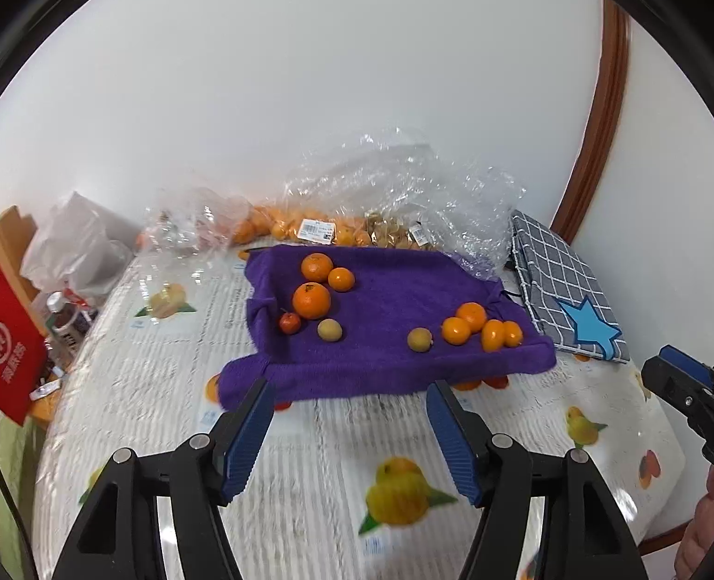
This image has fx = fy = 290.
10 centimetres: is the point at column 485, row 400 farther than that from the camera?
yes
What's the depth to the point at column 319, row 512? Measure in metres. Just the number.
0.163
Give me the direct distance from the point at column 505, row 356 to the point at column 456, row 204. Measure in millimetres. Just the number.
278
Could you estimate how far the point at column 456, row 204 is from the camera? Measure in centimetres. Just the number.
45.1
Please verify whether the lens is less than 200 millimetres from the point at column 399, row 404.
no
